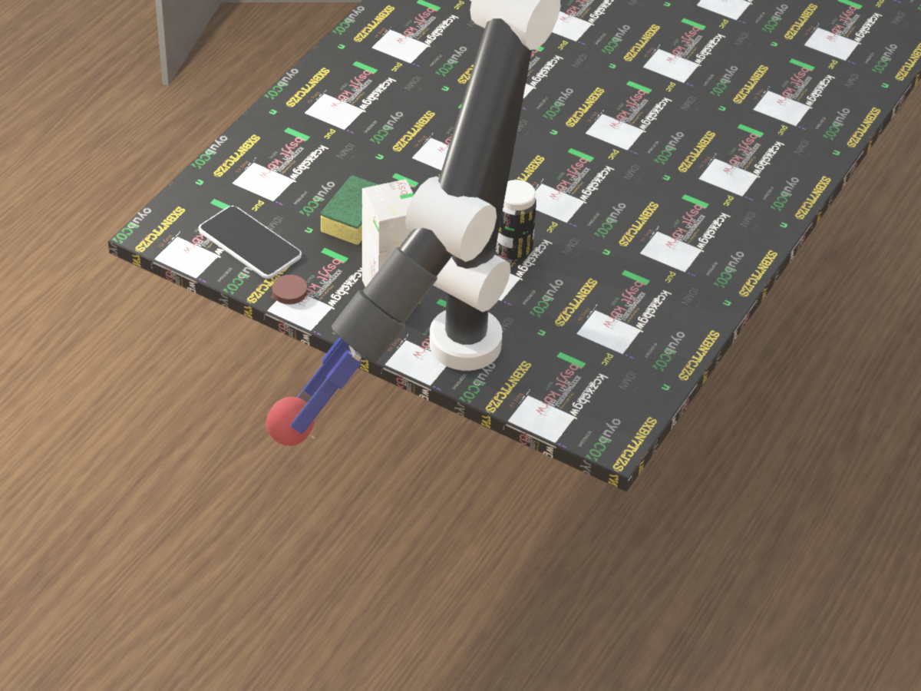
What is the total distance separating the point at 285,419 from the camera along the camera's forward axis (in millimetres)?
2764

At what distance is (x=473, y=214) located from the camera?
8.888 ft

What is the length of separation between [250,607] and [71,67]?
5.012 feet

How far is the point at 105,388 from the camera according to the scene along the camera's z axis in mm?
3958

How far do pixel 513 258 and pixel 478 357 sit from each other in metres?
0.241

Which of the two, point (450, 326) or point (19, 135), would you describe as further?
point (19, 135)

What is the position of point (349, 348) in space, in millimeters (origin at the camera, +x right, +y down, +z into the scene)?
(-147, 5, 2818)

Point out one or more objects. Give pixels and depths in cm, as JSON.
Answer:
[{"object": "phone", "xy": [250, 242], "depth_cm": 327.5}, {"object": "sponge", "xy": [345, 211], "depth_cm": 328.4}]

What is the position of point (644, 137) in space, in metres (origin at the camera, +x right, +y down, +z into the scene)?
(0.303, -0.343, 3.496)

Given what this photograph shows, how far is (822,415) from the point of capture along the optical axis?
3.973m

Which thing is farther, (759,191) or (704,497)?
(704,497)

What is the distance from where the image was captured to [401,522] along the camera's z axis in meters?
3.758

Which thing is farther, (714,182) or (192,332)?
(192,332)

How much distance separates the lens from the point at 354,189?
3.321 m

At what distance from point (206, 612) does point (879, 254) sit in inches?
62.27

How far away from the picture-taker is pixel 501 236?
3248mm

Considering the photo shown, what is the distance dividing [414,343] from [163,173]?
1393 millimetres

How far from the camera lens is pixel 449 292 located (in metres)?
3.032
